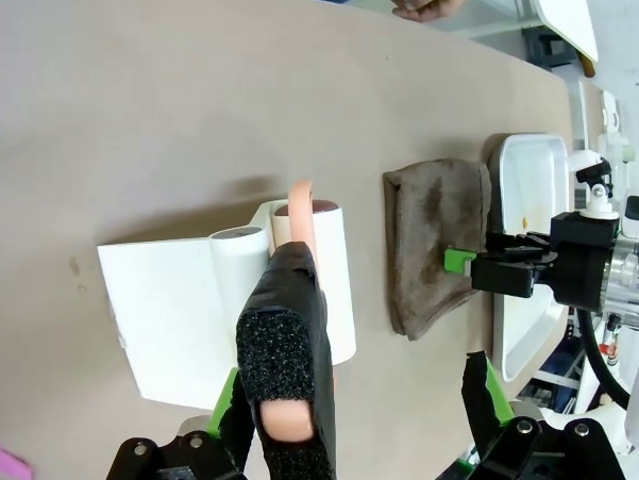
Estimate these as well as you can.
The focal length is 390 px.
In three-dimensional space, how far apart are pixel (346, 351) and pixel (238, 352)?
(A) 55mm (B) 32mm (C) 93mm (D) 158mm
(D) 158mm
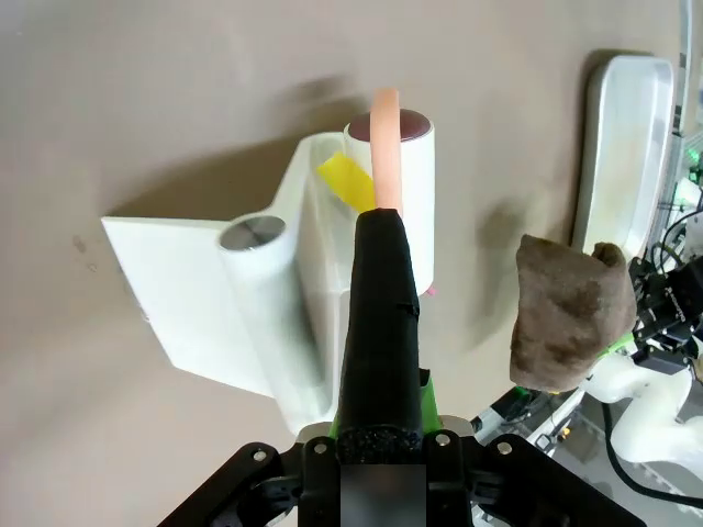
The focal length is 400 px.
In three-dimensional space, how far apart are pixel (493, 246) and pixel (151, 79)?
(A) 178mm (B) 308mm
(B) 308mm
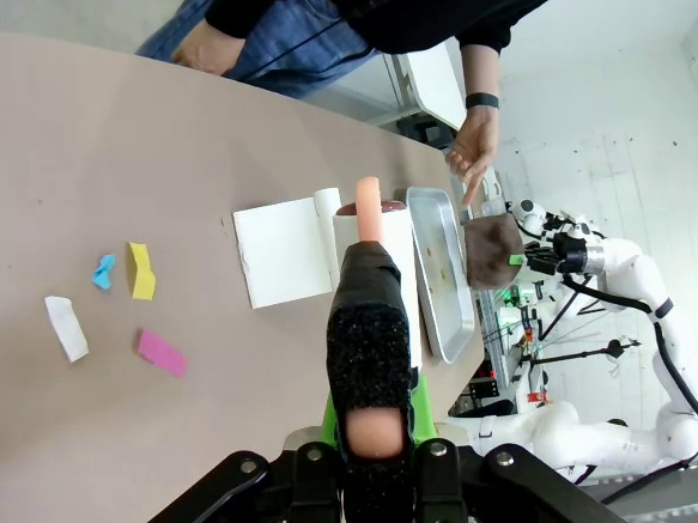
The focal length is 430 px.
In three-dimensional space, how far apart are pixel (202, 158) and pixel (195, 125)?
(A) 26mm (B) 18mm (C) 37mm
(C) 37mm
